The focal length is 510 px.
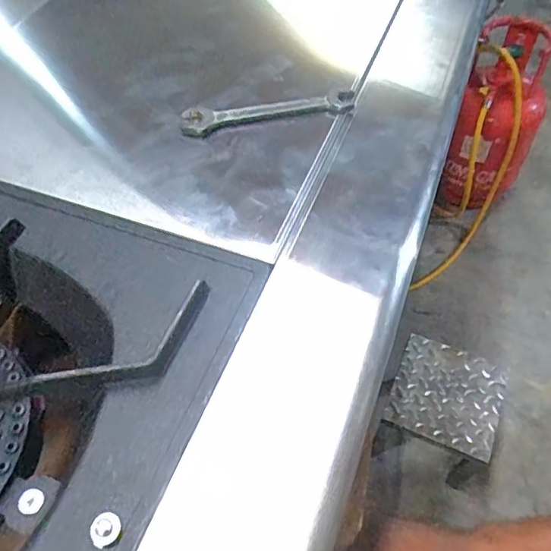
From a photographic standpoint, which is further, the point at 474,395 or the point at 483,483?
the point at 483,483

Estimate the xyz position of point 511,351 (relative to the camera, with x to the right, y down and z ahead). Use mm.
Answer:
(702, 227, 1531)

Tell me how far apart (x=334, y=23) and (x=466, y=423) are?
0.84 m

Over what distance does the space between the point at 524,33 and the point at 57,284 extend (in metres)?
1.57

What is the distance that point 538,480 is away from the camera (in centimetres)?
130.5

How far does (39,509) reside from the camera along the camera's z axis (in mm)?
244

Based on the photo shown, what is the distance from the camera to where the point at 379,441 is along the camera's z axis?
1337 mm

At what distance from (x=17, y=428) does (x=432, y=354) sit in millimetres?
1071

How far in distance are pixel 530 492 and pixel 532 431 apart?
6.75 inches

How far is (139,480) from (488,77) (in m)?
1.52

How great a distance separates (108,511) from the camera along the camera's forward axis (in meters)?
0.21

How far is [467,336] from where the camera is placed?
1.54 metres

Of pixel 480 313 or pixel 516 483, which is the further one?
pixel 480 313

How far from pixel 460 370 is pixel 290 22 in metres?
0.82

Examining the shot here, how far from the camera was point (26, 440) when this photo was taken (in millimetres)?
264

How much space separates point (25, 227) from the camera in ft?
0.98

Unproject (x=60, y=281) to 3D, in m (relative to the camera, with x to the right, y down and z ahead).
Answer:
(-0.120, 0.004, 0.286)

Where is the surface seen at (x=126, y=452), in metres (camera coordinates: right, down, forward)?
(-0.065, 0.078, 0.225)

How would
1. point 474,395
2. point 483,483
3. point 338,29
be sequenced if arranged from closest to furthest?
point 338,29
point 474,395
point 483,483

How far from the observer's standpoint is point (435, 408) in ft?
3.73

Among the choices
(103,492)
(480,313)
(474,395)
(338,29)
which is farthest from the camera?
(480,313)

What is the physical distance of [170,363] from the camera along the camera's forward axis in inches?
9.72

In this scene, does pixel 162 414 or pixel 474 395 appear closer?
pixel 162 414
